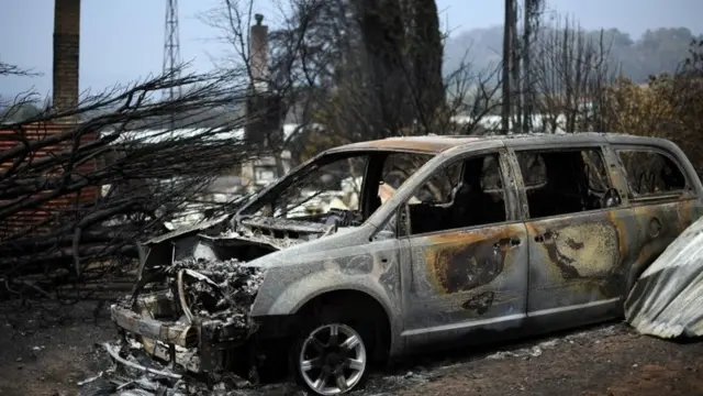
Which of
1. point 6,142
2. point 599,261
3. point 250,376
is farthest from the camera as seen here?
point 6,142

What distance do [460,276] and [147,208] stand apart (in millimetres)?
3532

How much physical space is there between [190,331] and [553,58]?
1237 centimetres

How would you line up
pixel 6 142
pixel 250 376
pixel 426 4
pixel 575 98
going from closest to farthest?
1. pixel 250 376
2. pixel 6 142
3. pixel 575 98
4. pixel 426 4

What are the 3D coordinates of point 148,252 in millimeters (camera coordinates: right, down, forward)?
(-1410, 378, 5730)

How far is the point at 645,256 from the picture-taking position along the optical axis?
6.21 m

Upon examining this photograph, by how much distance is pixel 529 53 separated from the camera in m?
18.2

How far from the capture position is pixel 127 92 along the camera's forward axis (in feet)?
23.9

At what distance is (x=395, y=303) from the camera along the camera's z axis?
5176 mm

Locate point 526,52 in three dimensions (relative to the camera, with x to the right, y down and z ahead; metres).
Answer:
(3.89, -3.23, 18.30)

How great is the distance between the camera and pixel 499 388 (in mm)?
5059

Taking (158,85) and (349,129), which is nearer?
(158,85)

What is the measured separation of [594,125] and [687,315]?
28.7 ft

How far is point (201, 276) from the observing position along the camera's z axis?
490 cm

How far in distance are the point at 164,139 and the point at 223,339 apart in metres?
3.43

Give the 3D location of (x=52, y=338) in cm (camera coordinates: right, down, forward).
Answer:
(-229, 107, 631)

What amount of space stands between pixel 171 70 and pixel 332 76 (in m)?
19.0

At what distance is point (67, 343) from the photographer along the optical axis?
6227 millimetres

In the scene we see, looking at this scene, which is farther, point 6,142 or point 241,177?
point 241,177

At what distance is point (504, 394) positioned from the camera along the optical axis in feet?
16.3

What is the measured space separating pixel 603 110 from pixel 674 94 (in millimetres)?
1688

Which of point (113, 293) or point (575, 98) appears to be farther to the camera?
point (575, 98)

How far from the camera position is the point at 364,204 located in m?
6.93
